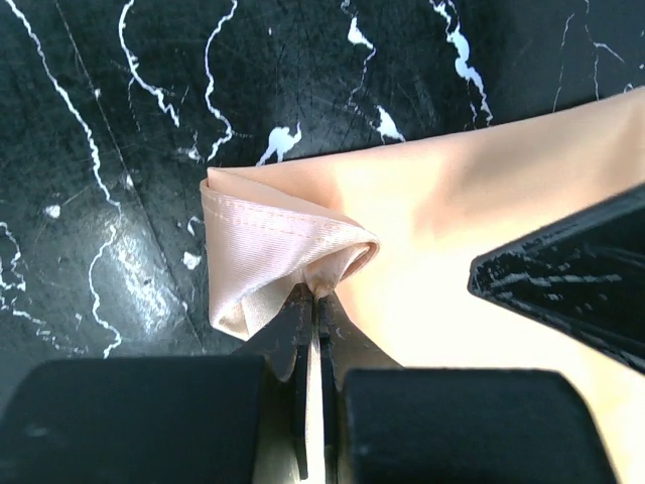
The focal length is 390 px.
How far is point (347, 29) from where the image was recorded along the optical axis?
139 millimetres

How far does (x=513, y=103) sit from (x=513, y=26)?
0.028 metres

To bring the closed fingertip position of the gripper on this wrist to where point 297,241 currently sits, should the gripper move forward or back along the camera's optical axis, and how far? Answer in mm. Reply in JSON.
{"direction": "back", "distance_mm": 34}

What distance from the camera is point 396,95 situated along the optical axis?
0.148m

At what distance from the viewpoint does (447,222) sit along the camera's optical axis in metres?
0.159

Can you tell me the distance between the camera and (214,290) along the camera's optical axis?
0.126 meters

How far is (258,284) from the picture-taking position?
0.117 m

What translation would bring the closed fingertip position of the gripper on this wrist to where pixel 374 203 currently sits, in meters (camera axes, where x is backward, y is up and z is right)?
(0.000, 0.035, 0.021)

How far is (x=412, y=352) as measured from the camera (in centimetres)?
17.5

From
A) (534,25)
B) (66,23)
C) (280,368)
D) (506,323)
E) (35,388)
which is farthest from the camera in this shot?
(506,323)

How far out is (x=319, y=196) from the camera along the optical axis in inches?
5.69

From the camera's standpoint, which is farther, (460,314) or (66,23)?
(460,314)

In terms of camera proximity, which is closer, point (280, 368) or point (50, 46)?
point (280, 368)

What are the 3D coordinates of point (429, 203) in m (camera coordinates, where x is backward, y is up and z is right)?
(-0.154, 0.017, 0.042)

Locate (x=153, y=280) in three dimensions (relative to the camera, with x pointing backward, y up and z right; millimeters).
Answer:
(-148, -13, -64)

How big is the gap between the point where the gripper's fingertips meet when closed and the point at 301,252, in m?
0.038

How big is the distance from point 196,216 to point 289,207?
44mm

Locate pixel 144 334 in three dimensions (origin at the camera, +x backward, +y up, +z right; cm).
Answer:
(-15.2, -3.4, -7.0)

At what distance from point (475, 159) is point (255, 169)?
0.085 metres

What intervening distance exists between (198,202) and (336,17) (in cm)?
8.2

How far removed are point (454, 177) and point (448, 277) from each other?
4.2 cm

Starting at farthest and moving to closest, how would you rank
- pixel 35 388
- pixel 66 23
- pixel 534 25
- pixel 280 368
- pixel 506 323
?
pixel 506 323 > pixel 534 25 > pixel 66 23 > pixel 280 368 > pixel 35 388

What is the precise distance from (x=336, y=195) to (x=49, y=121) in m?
0.099

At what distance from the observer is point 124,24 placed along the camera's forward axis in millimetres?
125

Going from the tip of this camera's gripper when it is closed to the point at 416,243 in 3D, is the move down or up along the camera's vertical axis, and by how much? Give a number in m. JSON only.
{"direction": "up", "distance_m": 0.020}

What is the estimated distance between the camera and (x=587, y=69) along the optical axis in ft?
0.529

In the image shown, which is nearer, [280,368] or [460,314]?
[280,368]
